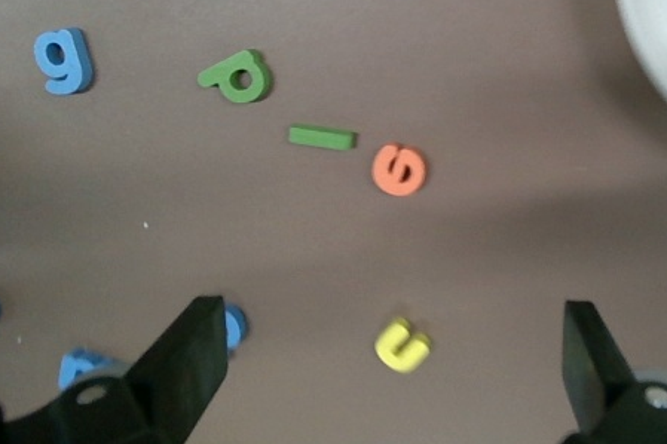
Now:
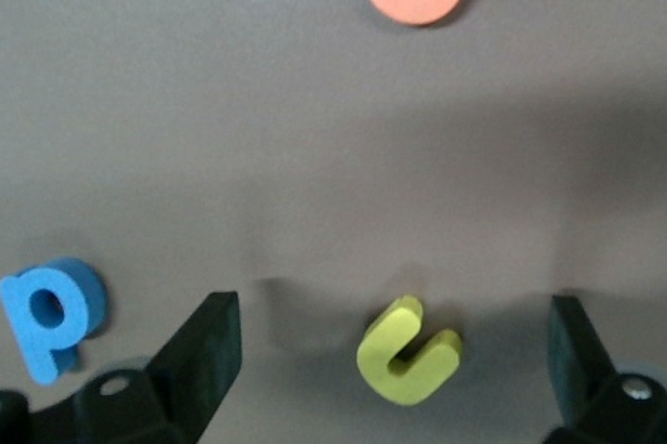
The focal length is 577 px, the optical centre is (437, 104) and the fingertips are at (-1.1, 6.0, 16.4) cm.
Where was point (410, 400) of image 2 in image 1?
[406, 370]
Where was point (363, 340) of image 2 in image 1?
[378, 339]
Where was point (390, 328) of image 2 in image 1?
[391, 333]
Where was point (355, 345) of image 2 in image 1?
[374, 341]
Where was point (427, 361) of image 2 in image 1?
[411, 349]
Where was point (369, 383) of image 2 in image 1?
[382, 360]
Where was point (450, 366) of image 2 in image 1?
[424, 352]
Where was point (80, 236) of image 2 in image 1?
[234, 293]
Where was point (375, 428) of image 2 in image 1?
[387, 383]
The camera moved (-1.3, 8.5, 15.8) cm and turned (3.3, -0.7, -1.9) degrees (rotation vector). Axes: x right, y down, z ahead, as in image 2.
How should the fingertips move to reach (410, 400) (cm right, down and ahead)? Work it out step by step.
Same point in image 1: (406, 370)
Lens distortion: small, but there's too little parallax to triangulate reliably
Depth by eye ≈ 15.1 cm
Right of the camera = (x - centre x) · depth / focal length = (410 - 437) · 15.1 / 577 = -0.7 cm
Down from the camera = (y - centre y) · depth / focal length = (400 - 104) · 15.1 / 577 = 7.7 cm
From the fingertips = (right, down, depth) - fingertips = (-0.7, 7.7, 15.1) - (-1.1, 6.0, 16.4) = (0.4, 1.7, -1.3) cm
Between the fingers? maybe
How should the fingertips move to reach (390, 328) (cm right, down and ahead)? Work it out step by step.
Same point in image 1: (391, 333)
Lens distortion: small
With the camera's turn undone = (391, 333) rotated by (-3.3, 0.7, 1.9) degrees = (389, 371)
Shift in y = 371 - 328 = 43 px
Pixels from centre = 371 - 104 = 267 px
Depth = (focal length · move down - pixels from centre · move ahead) / shift = (577 · 8.5 - 267 · 15.8) / 43 = (4904.5 - 4218.6) / 43 = 685.9 / 43 = 16.0 cm
Right of the camera = (x - centre x) · depth / focal length = (390 - 437) · 16.0 / 577 = -1.3 cm
Down from the camera = (y - centre y) · depth / focal length = (328 - 104) · 16.0 / 577 = 6.2 cm
From the fingertips = (right, down, depth) - fingertips = (-1.3, 6.2, 16.0) - (-1.1, 6.0, 16.4) = (-0.2, 0.2, -0.4) cm
Between the fingers? yes
